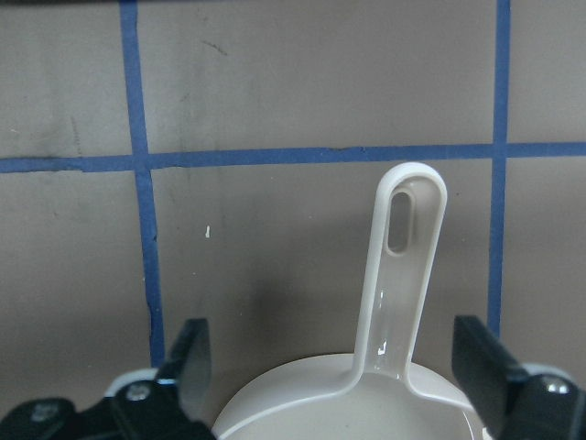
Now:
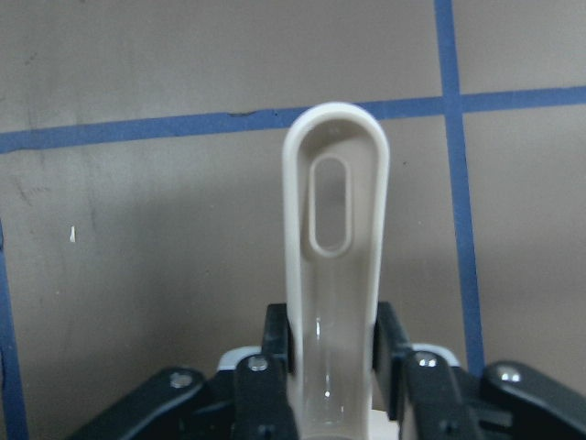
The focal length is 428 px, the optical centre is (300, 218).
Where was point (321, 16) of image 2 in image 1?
[406, 76]
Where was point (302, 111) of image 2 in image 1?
[384, 149]
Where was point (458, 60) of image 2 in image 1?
[508, 116]
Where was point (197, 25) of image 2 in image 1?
[310, 78]
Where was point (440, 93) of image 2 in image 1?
[491, 141]
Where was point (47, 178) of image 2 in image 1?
[191, 189]
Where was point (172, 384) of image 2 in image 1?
on the gripper
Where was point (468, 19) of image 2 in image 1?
[520, 84]
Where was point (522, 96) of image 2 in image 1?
[554, 147]
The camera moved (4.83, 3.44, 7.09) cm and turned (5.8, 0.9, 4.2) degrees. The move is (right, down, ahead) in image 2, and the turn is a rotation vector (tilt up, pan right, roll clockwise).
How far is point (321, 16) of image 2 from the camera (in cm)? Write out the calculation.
In image 1: (406, 76)
Lens distortion: small
Without the rotation = (406, 76) rotated by (-5.8, -0.9, -4.2) degrees = (387, 116)
Shift in y = 116 - 16 = 100 px
Pixels from centre = 116 - 218 = -102 px
Depth = (focal length * move down - pixels from centre * move ahead) / shift = (428 * 3.44 - (-102) * 7.09) / 100 = (1472.32 - (-723.18)) / 100 = 2195.5 / 100 = 22.0 cm
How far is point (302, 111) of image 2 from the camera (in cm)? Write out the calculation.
In image 1: (384, 149)
Lens distortion: small
Without the rotation = (384, 149) rotated by (-5.8, -0.9, -4.2) degrees = (372, 187)
Shift in y = 187 - 111 = 76 px
Pixels from centre = 187 - 218 = -31 px
Depth = (focal length * move down - pixels from centre * move ahead) / shift = (428 * 3.44 - (-31) * 7.09) / 76 = (1472.32 - (-219.79)) / 76 = 1692.11 / 76 = 22.3 cm
